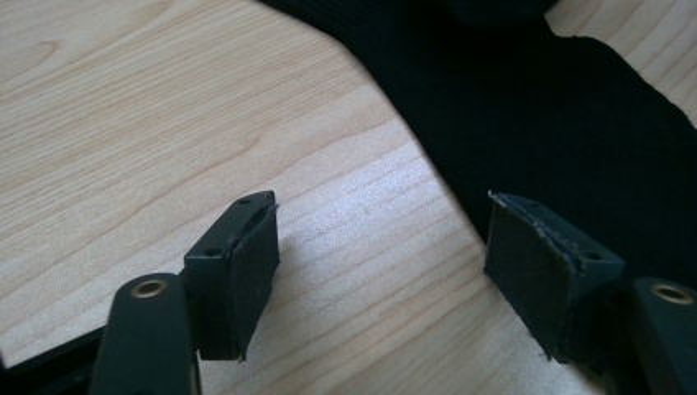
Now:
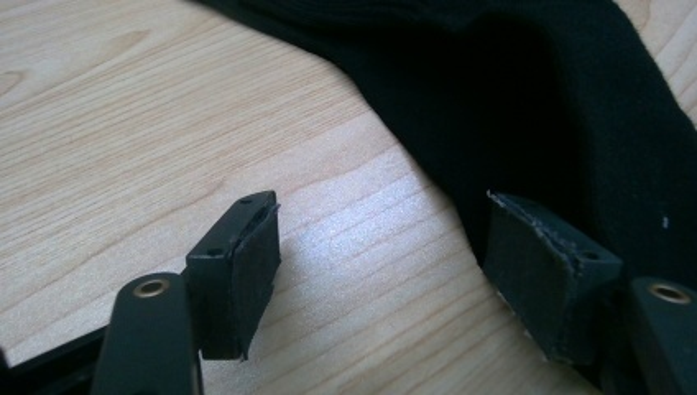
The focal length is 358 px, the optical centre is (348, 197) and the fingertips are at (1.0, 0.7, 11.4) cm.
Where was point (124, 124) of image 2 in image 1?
[157, 89]
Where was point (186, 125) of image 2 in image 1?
[218, 88]
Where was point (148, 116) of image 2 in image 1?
[180, 80]
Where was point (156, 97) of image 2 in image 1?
[187, 63]
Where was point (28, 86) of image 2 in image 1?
[63, 55]
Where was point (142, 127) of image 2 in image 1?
[175, 91]
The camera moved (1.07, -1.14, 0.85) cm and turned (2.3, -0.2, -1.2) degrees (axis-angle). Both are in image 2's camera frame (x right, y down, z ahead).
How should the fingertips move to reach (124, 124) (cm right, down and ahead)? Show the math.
Same point in image 1: (157, 89)
Lens distortion: small
Without the rotation = (157, 89) rotated by (-2.3, 0.2, 1.2) degrees = (163, 101)
Parallax in x = 163 - 124 = 39 px
Pixels from centre = 163 - 348 = -185 px
Depth = (focal length * move right - pixels from centre * move ahead) / parallax = (358 * 1.07 - (-185) * 0.85) / 39 = (383.06 - (-157.25)) / 39 = 540.31 / 39 = 13.9 cm
Right of the camera = (x - centre x) * depth / focal length = (124 - 348) * 13.9 / 358 = -8.7 cm
Down from the camera = (y - centre y) * depth / focal length = (124 - 197) * 13.9 / 358 = -2.8 cm
From the fingertips = (right, down, depth) - fingertips = (-8.7, -2.8, 13.9) - (1.0, 0.7, 11.4) = (-9.7, -3.5, 2.5) cm
Between the fingers? no
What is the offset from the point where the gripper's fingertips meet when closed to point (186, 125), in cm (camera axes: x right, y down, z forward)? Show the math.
Same point in image 1: (218, 88)
Lens distortion: small
Without the rotation = (218, 88) rotated by (-2.3, 0.2, 1.2) degrees = (223, 101)
Parallax in x = 223 - 186 = 37 px
Pixels from centre = 223 - 348 = -125 px
Depth = (focal length * move right - pixels from centre * move ahead) / parallax = (358 * 1.07 - (-125) * 0.85) / 37 = (383.06 - (-106.25)) / 37 = 489.31 / 37 = 13.2 cm
Right of the camera = (x - centre x) * depth / focal length = (186 - 348) * 13.2 / 358 = -6.0 cm
Down from the camera = (y - centre y) * depth / focal length = (125 - 197) * 13.2 / 358 = -2.7 cm
From the fingertips = (right, down, depth) - fingertips = (-6.0, -2.7, 13.2) - (1.0, 0.7, 11.4) = (-7.0, -3.4, 1.8) cm
Between the fingers? no
